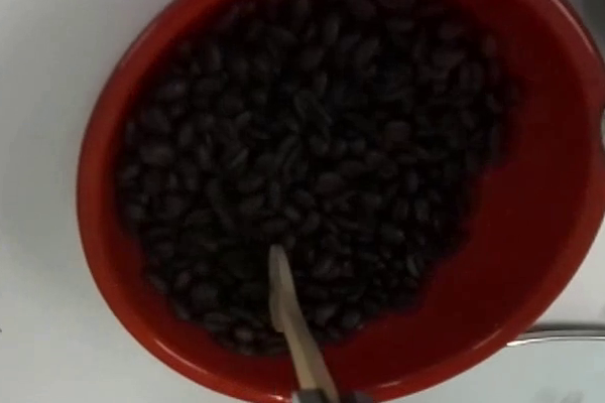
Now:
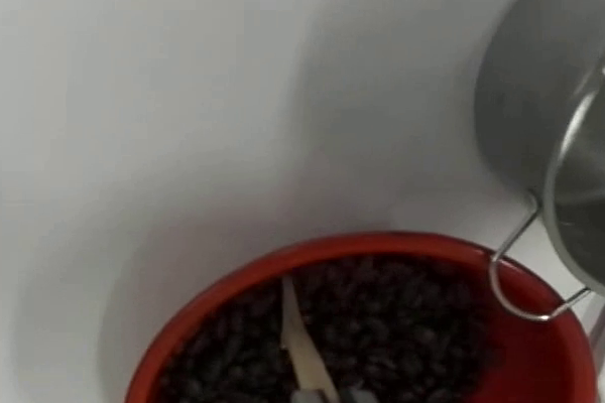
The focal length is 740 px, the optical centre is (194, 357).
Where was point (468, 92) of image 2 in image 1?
out of view
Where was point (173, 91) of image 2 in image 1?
out of view
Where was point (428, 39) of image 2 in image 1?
out of view
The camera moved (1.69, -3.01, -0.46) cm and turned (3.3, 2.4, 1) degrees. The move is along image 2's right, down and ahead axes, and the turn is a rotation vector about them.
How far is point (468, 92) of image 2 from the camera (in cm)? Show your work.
Same point in image 1: out of view, so can't triangulate
Depth ≈ 24.3 cm
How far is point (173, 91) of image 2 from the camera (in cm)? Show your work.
Same point in image 1: out of view, so can't triangulate
Depth ≈ 24.4 cm
